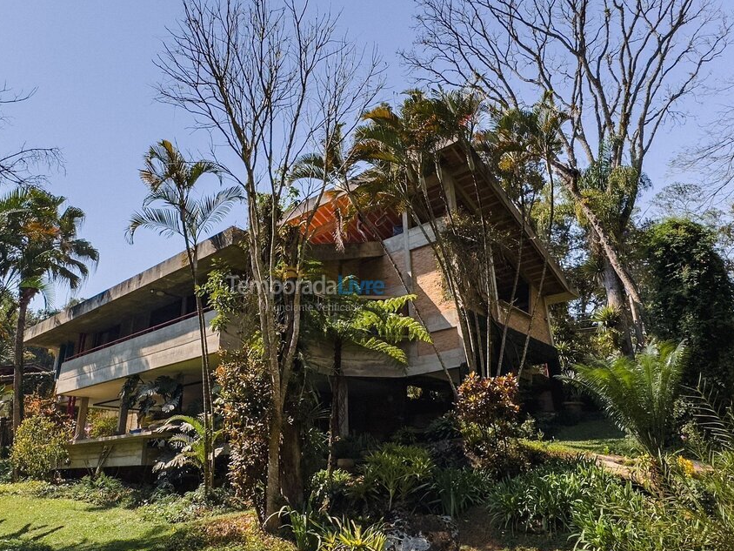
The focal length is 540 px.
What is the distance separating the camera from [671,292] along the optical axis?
12.5 metres

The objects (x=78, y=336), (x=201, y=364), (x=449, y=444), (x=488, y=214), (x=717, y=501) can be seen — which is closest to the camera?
(x=717, y=501)

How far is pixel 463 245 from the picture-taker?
1337 centimetres

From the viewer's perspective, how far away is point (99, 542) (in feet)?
28.9

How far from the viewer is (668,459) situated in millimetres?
8192

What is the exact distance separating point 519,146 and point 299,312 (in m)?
6.76

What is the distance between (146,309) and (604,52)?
63.4 feet

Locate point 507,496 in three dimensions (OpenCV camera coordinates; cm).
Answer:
(213, 341, 860)

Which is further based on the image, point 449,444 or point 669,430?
point 449,444

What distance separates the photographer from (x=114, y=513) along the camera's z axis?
1103 cm

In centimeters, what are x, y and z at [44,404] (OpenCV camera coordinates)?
(-1177, 470, 1867)

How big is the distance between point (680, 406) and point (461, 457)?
13.6 ft

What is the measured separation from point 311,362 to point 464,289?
4.08 metres

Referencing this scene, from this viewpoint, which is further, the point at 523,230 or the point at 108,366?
the point at 108,366

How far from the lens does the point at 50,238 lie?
1822 centimetres

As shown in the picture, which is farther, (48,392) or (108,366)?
(48,392)

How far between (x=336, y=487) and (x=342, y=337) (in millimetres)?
3548

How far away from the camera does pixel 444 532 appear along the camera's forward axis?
819 centimetres

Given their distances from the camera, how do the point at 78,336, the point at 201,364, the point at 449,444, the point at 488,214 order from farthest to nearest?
1. the point at 78,336
2. the point at 488,214
3. the point at 201,364
4. the point at 449,444

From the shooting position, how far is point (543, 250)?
638 inches

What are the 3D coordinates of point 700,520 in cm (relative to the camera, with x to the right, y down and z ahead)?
(374, 278, 655)

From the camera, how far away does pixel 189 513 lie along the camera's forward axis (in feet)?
33.2

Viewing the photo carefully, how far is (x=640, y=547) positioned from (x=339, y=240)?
30.1 ft
